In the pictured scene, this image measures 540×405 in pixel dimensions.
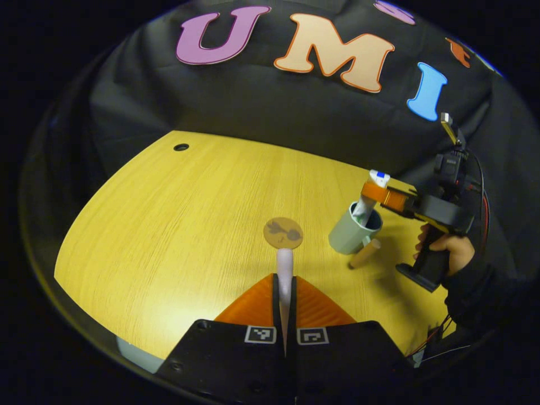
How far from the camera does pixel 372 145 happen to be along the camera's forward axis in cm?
59.4

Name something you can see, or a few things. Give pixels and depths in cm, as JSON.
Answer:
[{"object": "pale green cup", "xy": [350, 232], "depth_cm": 31.8}, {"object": "toothbrush", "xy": [284, 264], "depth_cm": 13.6}, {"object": "wooden desktop", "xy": [163, 225], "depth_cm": 32.6}, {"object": "round coaster", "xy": [283, 232], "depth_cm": 37.5}, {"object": "toothpaste", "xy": [363, 211], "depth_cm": 30.6}]

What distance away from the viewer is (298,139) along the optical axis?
0.63 meters

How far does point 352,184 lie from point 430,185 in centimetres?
58.6

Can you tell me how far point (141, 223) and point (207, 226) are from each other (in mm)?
153

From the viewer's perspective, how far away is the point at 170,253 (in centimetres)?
28.5

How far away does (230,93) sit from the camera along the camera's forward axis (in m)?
0.49

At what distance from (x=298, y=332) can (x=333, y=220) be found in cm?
39.9

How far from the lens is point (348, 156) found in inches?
25.89

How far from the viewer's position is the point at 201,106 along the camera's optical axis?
538 millimetres

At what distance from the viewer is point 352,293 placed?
287 mm

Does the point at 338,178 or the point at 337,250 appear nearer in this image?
the point at 337,250

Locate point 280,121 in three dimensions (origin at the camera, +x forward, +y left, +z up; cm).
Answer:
(57.7, -3.1, 32.6)

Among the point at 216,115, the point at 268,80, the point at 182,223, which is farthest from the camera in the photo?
the point at 216,115

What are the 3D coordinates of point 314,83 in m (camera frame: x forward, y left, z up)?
(0.442, -0.128, 0.432)

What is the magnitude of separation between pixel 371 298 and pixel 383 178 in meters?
0.27

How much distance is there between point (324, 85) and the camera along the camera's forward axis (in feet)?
1.46

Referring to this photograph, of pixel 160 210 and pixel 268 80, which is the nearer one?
pixel 160 210
